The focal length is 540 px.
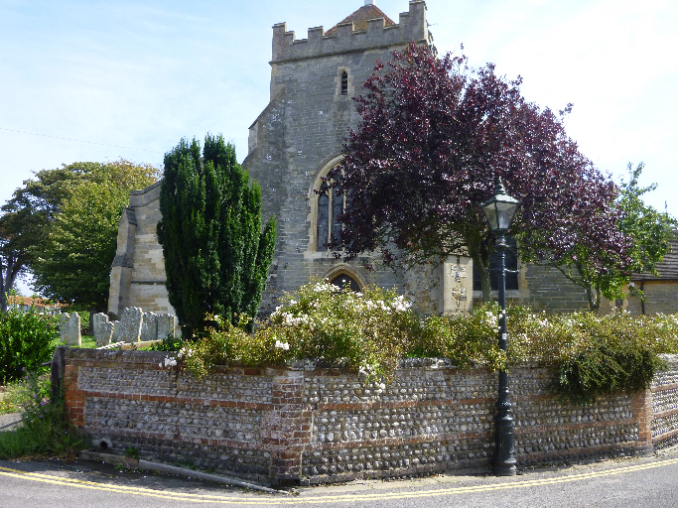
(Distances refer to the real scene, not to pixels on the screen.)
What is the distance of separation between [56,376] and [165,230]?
9.23 feet

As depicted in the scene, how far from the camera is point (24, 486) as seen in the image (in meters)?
6.53

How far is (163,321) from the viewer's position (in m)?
13.8

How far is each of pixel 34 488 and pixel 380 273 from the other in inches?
482

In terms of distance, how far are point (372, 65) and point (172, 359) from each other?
14005 millimetres

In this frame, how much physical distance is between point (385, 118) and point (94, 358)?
739 centimetres

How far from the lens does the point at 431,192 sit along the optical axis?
10.5 m

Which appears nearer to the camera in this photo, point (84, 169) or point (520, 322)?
point (520, 322)

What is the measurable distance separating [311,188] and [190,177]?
953 centimetres

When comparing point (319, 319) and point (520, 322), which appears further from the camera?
point (520, 322)

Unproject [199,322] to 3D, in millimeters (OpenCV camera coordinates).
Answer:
(-2251, 1110, 8735)

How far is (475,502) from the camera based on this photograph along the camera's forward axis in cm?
646

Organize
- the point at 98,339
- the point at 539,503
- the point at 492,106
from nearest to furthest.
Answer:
the point at 539,503, the point at 492,106, the point at 98,339

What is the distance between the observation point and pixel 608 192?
11.8 m

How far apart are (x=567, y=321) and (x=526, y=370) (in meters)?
1.53

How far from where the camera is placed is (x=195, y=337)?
329 inches

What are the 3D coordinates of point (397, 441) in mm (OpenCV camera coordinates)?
(826, 2633, 7569)

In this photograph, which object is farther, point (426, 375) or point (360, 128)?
point (360, 128)

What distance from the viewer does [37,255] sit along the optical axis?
31.0m

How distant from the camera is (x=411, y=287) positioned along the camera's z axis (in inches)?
651

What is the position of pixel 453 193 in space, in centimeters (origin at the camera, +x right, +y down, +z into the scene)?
(218, -115, 1023)

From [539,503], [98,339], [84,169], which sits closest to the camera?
[539,503]

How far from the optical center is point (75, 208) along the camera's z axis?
29116 millimetres
